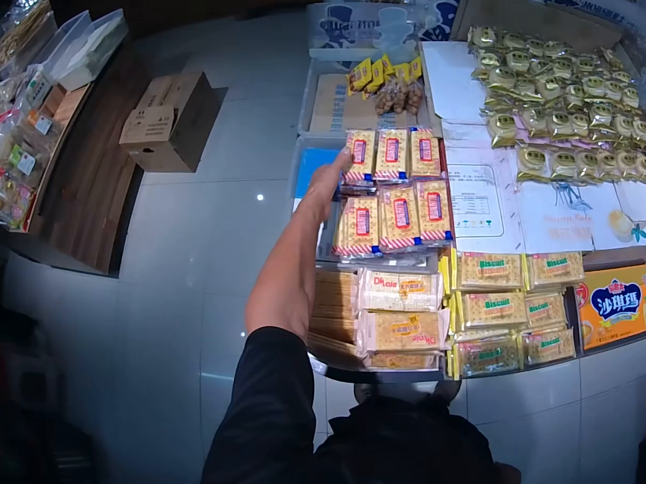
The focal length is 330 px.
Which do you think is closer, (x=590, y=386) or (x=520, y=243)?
(x=520, y=243)

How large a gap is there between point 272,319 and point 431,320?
256 millimetres

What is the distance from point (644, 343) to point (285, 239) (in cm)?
181.1

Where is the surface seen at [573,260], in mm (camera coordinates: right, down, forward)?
(424, 42, 439)

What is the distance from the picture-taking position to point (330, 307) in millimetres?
587

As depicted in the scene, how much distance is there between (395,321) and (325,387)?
2.991ft

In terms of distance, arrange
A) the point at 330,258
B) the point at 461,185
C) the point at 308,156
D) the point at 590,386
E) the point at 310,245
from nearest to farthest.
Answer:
the point at 310,245 < the point at 461,185 < the point at 330,258 < the point at 308,156 < the point at 590,386

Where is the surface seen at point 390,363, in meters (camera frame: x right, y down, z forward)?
(0.115, 0.224, 0.559)

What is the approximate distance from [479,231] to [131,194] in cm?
179.6

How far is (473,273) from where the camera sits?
1.524 feet

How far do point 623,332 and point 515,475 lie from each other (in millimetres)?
395

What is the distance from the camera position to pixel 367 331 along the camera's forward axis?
19.05 inches

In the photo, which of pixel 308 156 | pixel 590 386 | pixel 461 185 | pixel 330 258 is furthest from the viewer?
pixel 590 386

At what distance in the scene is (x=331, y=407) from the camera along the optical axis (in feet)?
4.13

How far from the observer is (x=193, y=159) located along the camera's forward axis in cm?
162.8

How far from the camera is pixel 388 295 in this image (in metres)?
0.51

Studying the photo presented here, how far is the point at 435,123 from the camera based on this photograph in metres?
0.58

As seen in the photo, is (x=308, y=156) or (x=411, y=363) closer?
(x=411, y=363)

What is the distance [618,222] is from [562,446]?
47.40 inches

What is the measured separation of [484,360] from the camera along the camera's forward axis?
1.600 feet

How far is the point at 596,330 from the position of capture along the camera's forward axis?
19.01 inches

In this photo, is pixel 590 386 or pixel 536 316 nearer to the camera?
pixel 536 316

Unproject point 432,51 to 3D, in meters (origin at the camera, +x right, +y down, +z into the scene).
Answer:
(0.244, -0.453, 0.646)
